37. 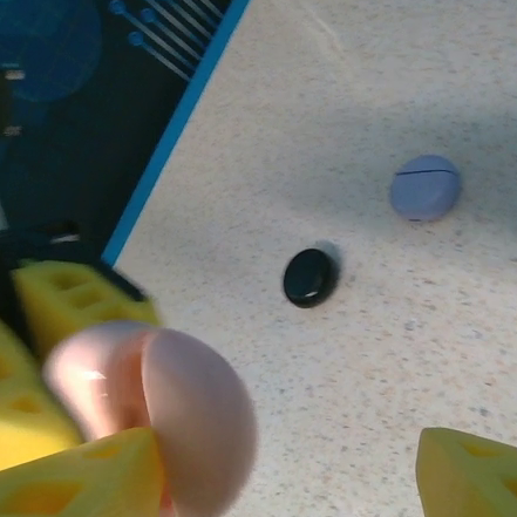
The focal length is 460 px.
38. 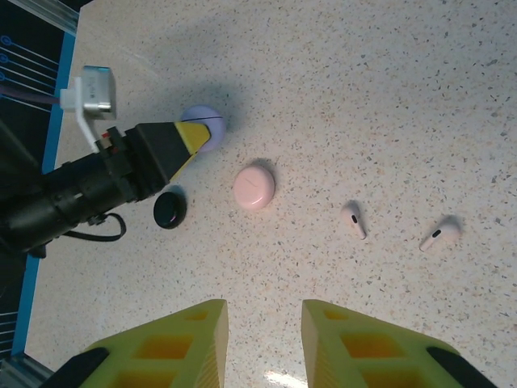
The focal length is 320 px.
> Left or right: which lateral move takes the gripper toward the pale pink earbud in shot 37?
left
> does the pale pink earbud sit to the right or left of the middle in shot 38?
right
